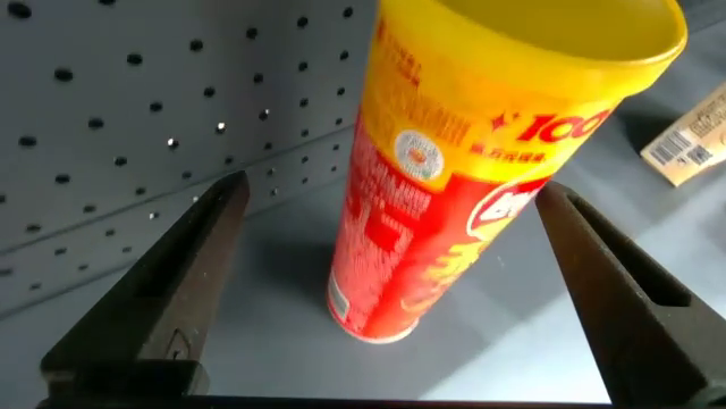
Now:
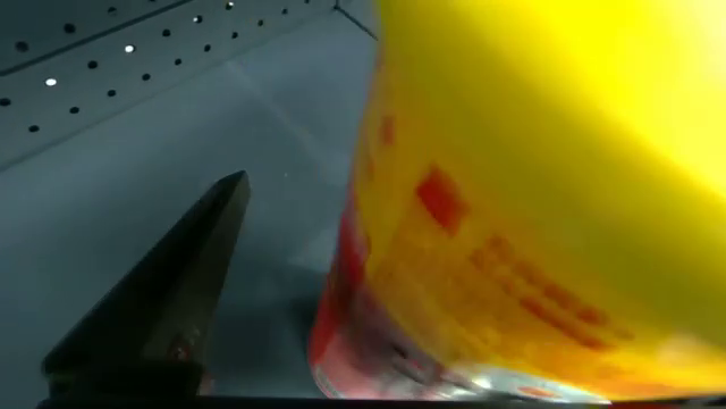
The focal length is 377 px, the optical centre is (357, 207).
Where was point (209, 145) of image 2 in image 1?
hidden
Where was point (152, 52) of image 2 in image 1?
[320, 163]
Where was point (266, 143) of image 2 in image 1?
hidden
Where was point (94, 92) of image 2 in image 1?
[264, 194]
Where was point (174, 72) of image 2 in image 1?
[330, 178]
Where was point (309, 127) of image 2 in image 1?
hidden
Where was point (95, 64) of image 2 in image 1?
[273, 171]
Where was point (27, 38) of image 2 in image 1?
[237, 155]
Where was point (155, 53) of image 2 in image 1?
[322, 164]
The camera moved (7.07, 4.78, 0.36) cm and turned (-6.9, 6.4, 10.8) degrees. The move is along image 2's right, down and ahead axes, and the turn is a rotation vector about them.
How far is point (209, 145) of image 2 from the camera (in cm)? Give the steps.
Match in image 1: hidden, so can't triangulate
Depth ~ 24.5 cm
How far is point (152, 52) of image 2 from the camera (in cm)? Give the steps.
Match in image 1: (320, 163)
Lens distortion: small
With the camera's turn undone = (320, 163) rotated by (6.9, -6.4, -10.8) degrees = (263, 127)
Parallax in x = 263 - 152 = 111 px
Pixels from centre = 263 - 357 = -94 px
Depth = (focal length * move right - pixels from centre * move ahead) / parallax = (377 * 7.07 - (-94) * 0.36) / 111 = (2665.39 - (-33.84)) / 111 = 2699.23 / 111 = 24.3 cm
